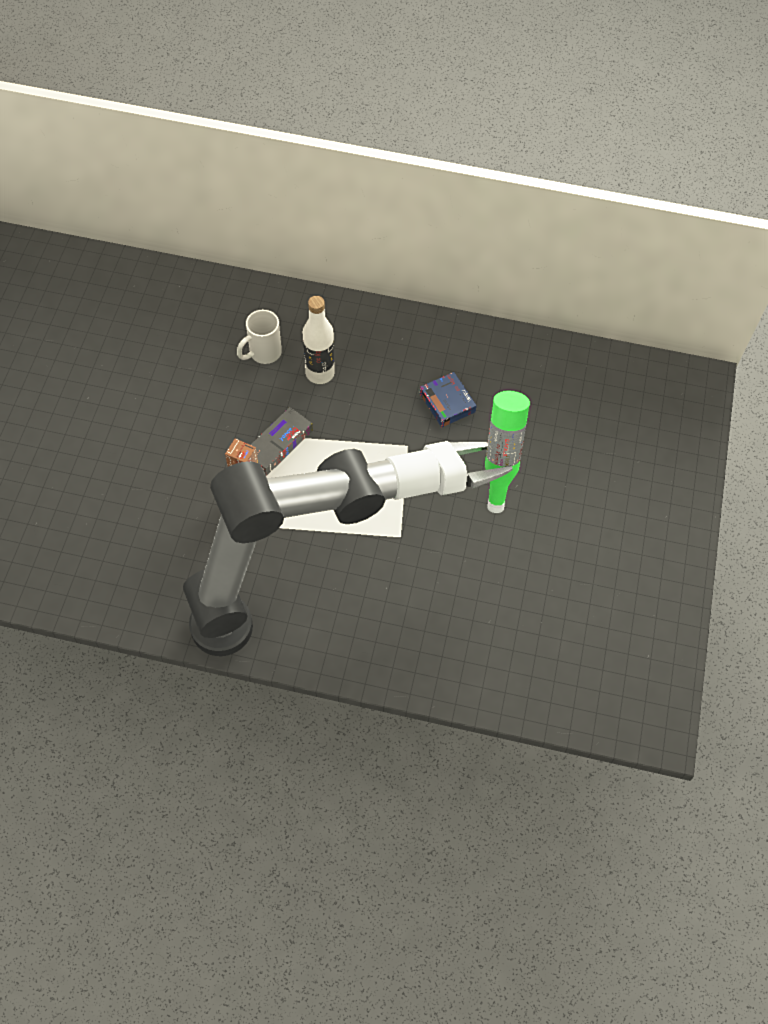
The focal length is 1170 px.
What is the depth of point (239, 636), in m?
2.105
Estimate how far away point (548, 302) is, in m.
2.452
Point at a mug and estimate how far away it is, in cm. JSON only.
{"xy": [262, 337], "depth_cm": 234.5}
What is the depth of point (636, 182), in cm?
352.1
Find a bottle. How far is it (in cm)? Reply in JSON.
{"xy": [318, 343], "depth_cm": 228.1}
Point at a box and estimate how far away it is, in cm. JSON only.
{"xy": [281, 439], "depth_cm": 230.6}
